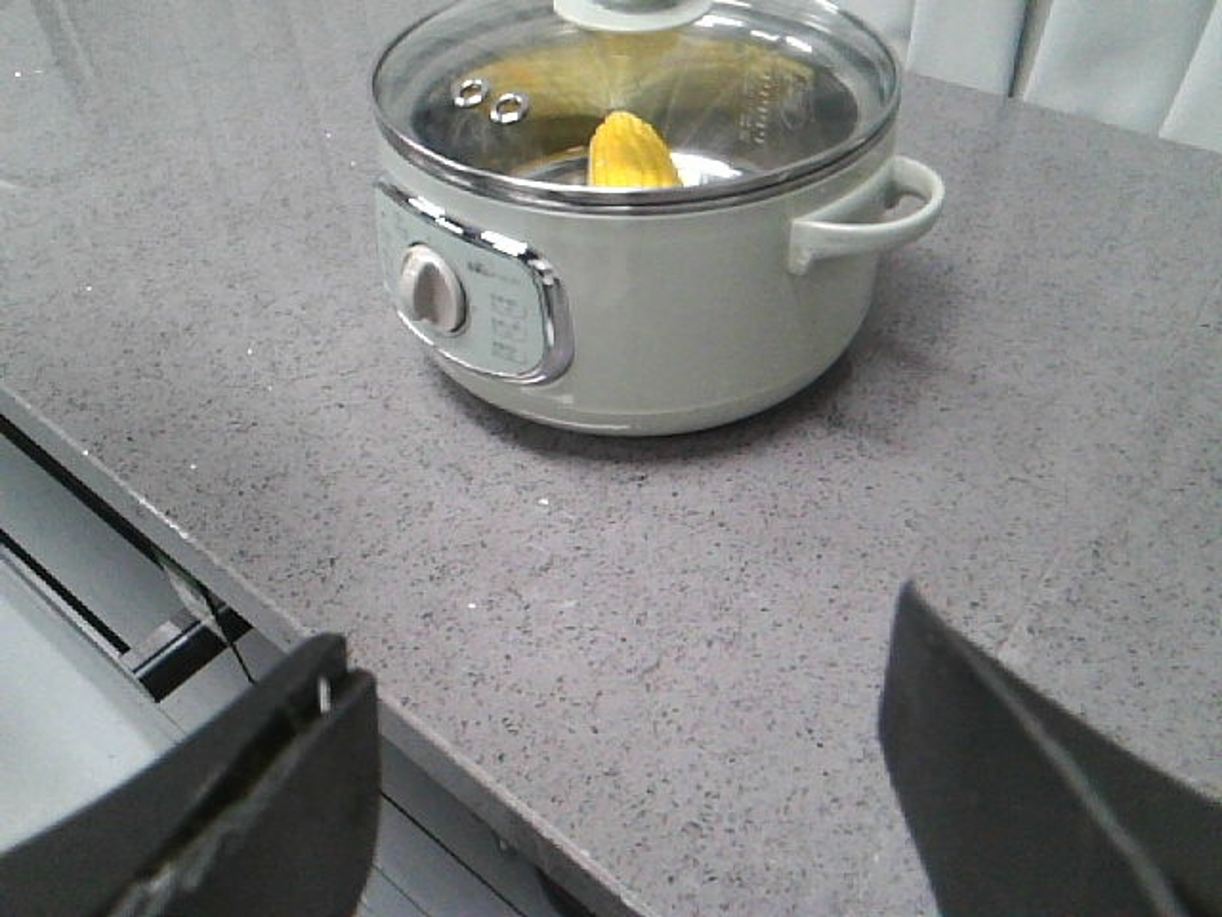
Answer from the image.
Q: What's the round knob at pixel (430,295)'s width?
A: Roughly 2.9 centimetres
